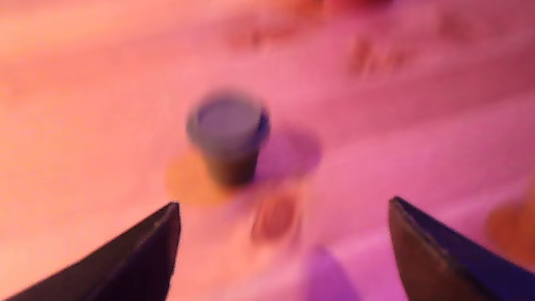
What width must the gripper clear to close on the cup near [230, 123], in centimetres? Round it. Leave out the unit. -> 3
